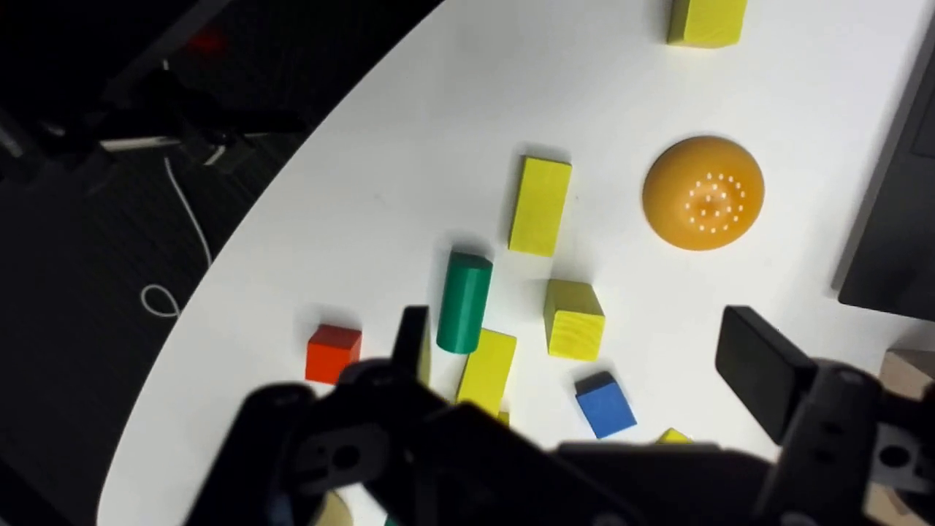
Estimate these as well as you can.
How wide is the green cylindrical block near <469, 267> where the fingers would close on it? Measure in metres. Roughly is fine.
I'd say 0.03 m.
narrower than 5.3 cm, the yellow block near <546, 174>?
yes
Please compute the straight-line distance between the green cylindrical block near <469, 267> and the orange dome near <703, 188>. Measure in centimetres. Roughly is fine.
Looks like 15 cm.
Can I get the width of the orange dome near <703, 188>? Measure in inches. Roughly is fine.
3 in wide.
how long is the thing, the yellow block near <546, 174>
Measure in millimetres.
close to 57 mm
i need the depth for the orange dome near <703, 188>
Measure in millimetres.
I'd estimate 319 mm.
